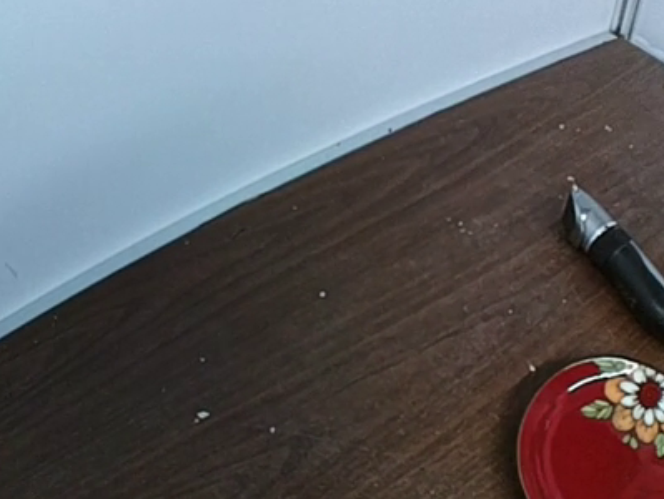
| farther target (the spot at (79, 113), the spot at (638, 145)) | The spot at (638, 145) |
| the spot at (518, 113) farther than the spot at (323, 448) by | 226 millimetres |
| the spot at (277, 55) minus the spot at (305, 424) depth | 101 millimetres |
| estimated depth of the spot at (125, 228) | 507 millimetres |
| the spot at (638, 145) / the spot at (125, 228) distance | 548 millimetres |
